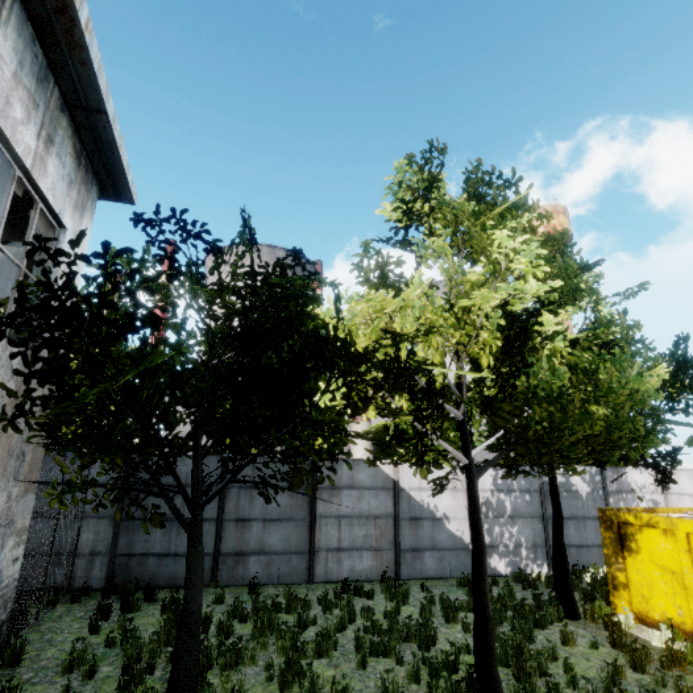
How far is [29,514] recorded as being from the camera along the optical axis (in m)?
7.86

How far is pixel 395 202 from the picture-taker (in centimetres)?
959

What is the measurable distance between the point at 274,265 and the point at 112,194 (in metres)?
5.69

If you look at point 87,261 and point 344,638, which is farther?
point 344,638

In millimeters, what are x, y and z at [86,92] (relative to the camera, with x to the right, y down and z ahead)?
(-4761, -4644, 7272)

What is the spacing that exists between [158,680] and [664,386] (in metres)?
18.8

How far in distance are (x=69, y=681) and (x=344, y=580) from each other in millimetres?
7373

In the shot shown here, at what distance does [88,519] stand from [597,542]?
57.5 ft

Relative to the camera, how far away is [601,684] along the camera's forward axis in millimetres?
7997

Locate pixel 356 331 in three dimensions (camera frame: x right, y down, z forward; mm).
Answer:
(142, -272, 7023)

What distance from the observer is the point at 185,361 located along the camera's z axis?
6.12 meters

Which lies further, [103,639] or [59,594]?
[59,594]

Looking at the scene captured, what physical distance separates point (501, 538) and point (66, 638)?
1316 centimetres

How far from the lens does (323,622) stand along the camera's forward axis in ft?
33.4

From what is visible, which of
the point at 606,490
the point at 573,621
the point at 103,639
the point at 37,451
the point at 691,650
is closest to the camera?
the point at 37,451

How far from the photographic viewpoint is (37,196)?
23.3ft

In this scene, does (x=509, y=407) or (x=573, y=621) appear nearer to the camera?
(x=509, y=407)

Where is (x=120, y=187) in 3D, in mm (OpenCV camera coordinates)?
(-5537, -3900, 9859)

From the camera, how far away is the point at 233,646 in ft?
26.1

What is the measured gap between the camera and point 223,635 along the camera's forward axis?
8.80m

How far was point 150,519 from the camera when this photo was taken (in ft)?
19.1

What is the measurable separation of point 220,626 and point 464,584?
799 cm

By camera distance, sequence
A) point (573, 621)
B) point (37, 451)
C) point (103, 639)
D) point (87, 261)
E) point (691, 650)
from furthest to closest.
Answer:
1. point (573, 621)
2. point (691, 650)
3. point (103, 639)
4. point (37, 451)
5. point (87, 261)
